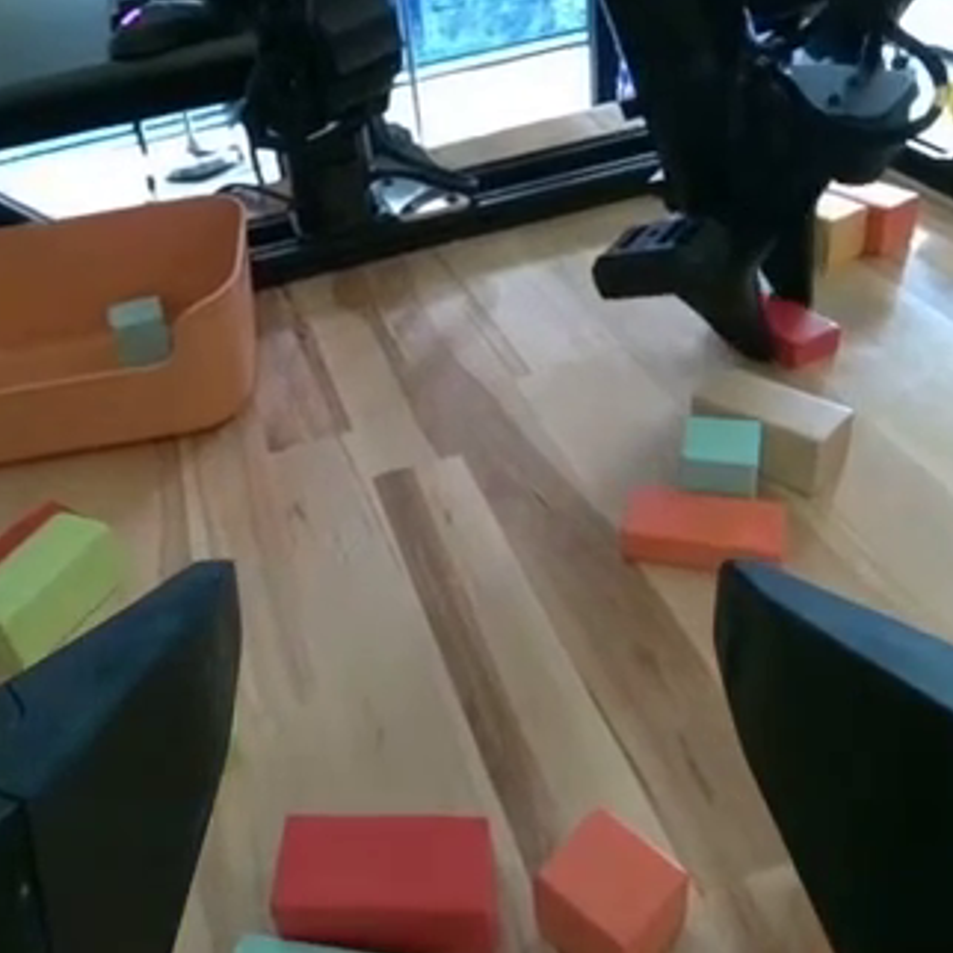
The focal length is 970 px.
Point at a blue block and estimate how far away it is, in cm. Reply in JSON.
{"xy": [717, 436], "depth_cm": 39.5}
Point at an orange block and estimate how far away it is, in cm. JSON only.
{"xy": [685, 531], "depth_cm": 37.7}
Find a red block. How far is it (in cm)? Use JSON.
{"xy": [383, 877], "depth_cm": 26.3}
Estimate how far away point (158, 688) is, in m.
0.081
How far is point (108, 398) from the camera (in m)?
0.477
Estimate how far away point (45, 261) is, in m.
0.558
